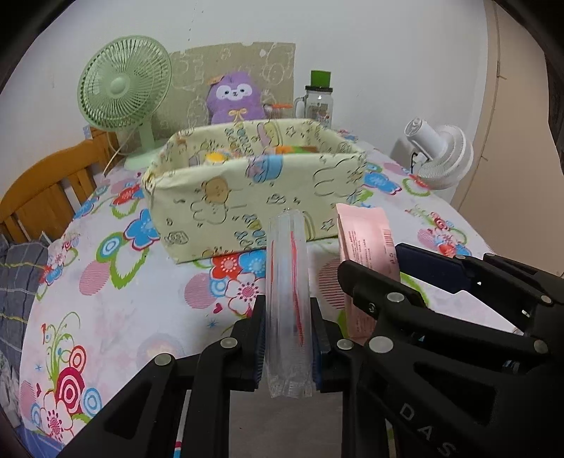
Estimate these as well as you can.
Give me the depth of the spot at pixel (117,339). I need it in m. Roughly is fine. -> 0.14 metres.
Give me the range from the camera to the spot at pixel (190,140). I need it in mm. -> 245 millimetres.
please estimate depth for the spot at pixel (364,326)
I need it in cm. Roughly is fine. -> 12 centimetres.
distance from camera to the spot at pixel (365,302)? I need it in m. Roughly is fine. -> 0.09 metres.
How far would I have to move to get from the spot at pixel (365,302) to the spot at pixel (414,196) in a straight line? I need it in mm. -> 316 millimetres.
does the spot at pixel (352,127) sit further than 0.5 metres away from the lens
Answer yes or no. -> Yes.
